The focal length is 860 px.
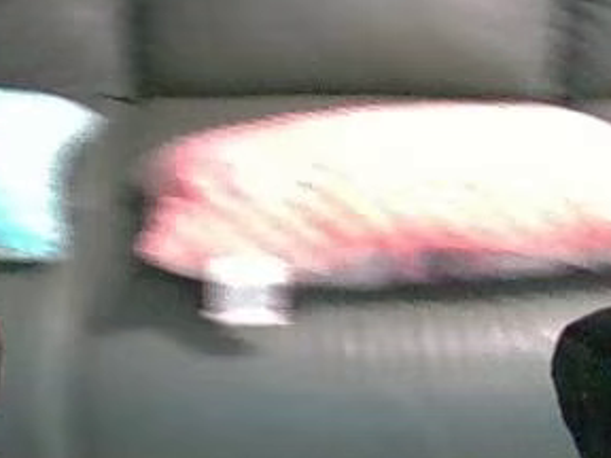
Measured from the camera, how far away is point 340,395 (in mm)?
640

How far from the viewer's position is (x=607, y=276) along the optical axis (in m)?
0.674

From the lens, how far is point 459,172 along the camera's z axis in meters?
0.673

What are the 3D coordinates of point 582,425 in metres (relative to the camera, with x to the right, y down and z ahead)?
(0.031, 0.023, 0.100)

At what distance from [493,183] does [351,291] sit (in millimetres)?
136

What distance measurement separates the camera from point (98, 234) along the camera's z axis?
741 millimetres

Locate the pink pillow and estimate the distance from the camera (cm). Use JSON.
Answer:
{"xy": [412, 189], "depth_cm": 65.9}

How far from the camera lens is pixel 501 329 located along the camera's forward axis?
25.68 inches

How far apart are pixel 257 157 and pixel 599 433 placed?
613 millimetres

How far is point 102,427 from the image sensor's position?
632mm

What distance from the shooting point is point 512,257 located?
0.646 metres

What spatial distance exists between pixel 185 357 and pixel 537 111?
1.246 feet

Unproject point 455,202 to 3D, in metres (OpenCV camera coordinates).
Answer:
(0.110, -0.019, 0.654)

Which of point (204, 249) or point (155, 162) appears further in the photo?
point (155, 162)

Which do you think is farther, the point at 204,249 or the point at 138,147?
the point at 138,147

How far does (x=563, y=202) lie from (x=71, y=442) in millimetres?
416

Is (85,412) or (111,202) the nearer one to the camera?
(85,412)

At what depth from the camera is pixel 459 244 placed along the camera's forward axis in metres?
0.643
